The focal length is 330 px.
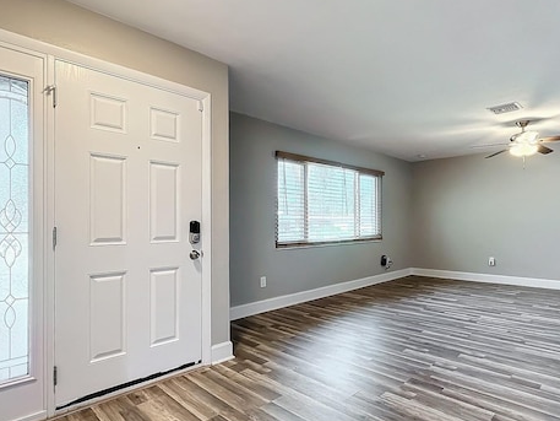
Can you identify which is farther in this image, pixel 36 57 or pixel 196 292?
pixel 196 292

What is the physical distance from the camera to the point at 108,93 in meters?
2.36

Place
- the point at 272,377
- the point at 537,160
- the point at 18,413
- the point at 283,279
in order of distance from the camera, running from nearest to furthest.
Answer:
1. the point at 18,413
2. the point at 272,377
3. the point at 283,279
4. the point at 537,160

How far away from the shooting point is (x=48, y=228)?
82.0 inches

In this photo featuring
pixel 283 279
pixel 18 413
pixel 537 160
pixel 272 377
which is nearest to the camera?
pixel 18 413

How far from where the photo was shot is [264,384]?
2309 mm

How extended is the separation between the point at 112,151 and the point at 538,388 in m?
3.37

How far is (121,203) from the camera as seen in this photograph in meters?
2.37

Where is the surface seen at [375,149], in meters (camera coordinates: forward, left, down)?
(6.07, -1.79, -1.11)

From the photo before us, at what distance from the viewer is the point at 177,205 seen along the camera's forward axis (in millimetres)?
2611

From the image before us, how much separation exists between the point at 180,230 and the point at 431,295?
13.9 feet

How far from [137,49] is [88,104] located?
0.56m

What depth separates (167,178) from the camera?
2576 millimetres

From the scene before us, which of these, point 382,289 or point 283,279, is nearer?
point 283,279

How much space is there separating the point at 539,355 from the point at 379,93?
9.56 ft

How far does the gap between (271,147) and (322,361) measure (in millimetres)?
2873

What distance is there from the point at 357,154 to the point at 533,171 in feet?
10.3

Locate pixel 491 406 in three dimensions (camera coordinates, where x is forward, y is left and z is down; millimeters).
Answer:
(1901, -1354, 1251)

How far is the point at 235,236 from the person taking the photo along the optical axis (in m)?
4.09

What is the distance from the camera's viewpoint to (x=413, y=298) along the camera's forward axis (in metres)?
4.85

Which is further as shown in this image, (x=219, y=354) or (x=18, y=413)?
(x=219, y=354)

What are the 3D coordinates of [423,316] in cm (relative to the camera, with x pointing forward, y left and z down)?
(392, -182, 133)

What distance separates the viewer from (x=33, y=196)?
206 cm
